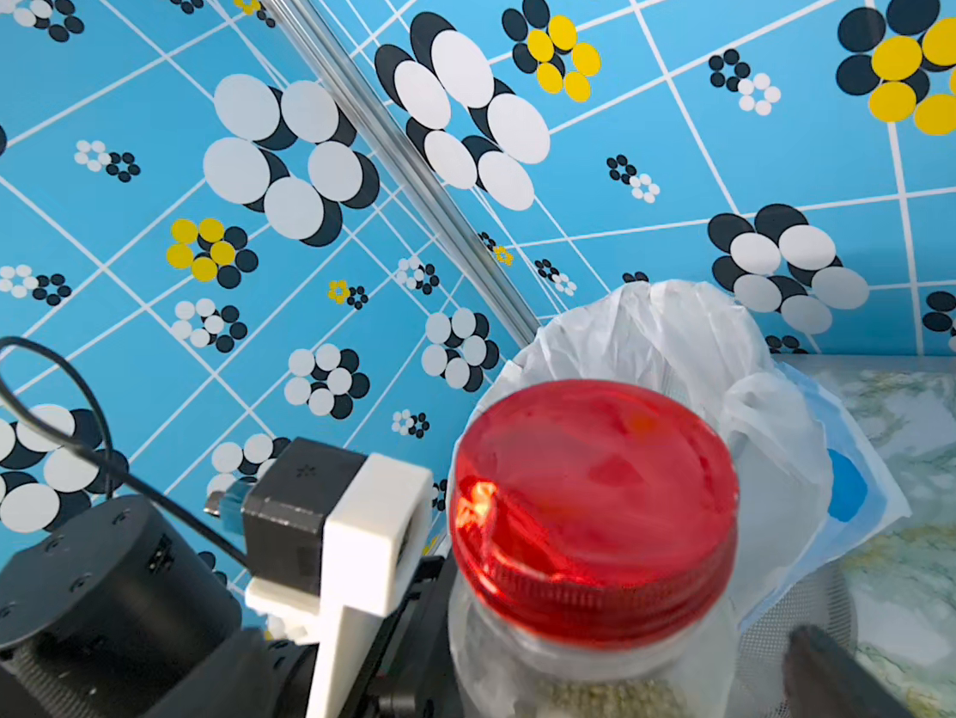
The tall jar at <637, 619> lies ahead of the gripper tips, along the gripper axis, by 8 mm.
In the gripper's forward direction, the gap from the tips to the white bag at <666, 336> measures 336 mm.
Relative to my fingers, the white bag at <666, 336> is on my right.
